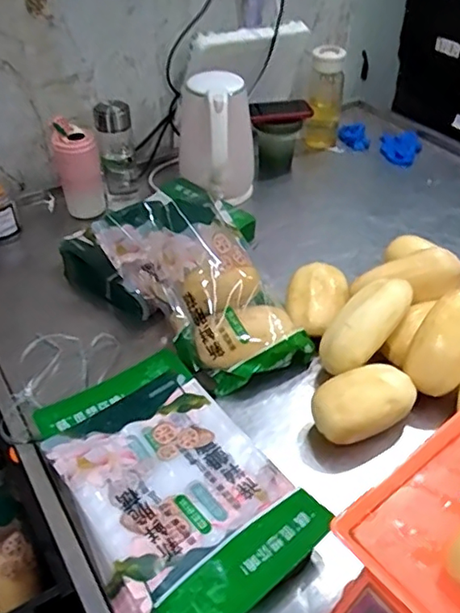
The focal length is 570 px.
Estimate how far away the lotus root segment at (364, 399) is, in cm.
72.7
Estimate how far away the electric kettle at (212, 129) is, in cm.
106.3
